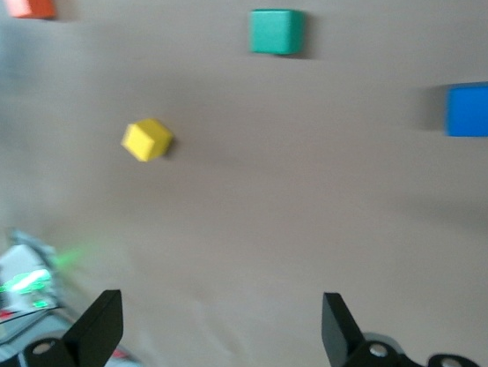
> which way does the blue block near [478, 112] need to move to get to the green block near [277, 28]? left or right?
Left
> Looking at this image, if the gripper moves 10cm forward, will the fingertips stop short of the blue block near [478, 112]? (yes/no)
Yes
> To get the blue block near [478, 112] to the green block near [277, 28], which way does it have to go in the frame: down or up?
Up
